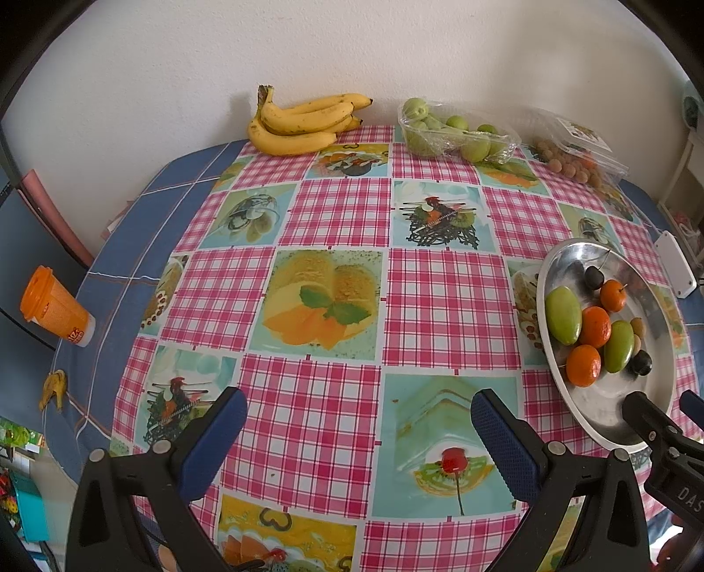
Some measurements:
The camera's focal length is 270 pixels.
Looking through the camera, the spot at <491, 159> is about 12.6 inches away.
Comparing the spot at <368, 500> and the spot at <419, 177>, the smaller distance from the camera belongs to the spot at <368, 500>.
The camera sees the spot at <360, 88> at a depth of 14.4 inches.
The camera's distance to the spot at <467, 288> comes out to 9.4 inches.
